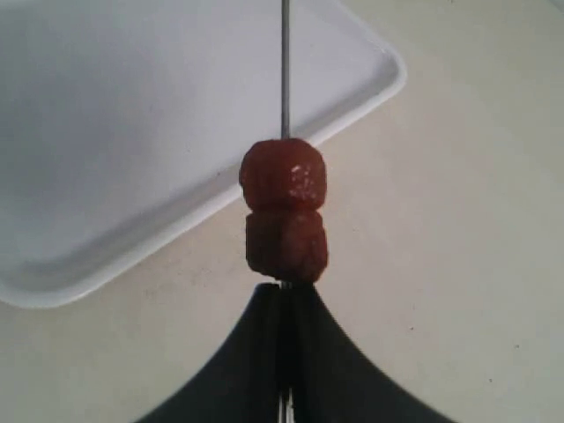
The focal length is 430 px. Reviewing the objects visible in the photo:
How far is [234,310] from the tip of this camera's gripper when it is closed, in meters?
0.07

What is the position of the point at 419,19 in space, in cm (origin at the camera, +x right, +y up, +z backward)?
(10.2, 12.9, -32.2)

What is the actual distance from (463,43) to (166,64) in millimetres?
211

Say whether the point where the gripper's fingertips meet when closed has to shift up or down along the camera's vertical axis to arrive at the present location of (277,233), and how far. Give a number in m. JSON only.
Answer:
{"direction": "up", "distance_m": 0.024}

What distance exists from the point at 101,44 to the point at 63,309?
0.492 feet

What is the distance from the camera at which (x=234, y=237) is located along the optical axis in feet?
0.68

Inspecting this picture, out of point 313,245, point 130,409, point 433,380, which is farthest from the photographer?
point 433,380

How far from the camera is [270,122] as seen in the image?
0.24m

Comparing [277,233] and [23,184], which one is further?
[23,184]

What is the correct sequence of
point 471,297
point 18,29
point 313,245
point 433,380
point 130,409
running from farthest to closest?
point 18,29, point 471,297, point 433,380, point 130,409, point 313,245

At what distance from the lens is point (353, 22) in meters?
0.30

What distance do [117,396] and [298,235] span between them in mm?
110

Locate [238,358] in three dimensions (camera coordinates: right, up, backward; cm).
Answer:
(-0.8, -3.0, -8.0)

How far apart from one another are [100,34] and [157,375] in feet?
0.62

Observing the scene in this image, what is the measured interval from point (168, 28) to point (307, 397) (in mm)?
246

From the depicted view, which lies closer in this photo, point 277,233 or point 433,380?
point 277,233

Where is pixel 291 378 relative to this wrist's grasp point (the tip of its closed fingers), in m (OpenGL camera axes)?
(0.001, -0.011, 0.013)

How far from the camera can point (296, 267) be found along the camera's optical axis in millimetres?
105

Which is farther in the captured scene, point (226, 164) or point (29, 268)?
point (226, 164)

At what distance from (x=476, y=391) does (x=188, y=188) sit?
0.527 feet

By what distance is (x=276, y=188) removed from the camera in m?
0.11

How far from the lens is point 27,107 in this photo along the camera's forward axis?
218 millimetres

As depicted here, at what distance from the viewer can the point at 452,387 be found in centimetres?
19.2

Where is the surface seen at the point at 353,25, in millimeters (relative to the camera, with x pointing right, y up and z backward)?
(50, 114, -296)

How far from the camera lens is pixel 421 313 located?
20.7cm

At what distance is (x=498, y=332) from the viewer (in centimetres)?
20.9

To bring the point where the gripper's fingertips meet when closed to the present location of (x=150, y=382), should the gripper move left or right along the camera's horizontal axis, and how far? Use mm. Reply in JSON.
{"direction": "left", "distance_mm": 52}
